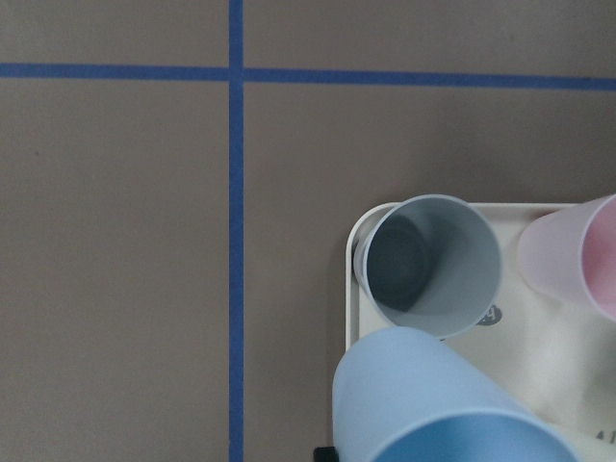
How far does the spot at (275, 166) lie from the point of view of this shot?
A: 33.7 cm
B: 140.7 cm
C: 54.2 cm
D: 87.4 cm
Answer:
A
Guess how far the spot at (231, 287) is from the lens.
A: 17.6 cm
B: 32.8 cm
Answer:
B
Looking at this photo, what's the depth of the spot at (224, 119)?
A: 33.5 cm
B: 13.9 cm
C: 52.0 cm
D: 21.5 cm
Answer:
A
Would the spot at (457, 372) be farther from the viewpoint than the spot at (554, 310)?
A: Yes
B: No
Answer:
B
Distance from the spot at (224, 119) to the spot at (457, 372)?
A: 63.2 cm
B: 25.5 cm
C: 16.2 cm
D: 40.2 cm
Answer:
B
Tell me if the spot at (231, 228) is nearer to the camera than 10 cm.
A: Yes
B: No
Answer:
B
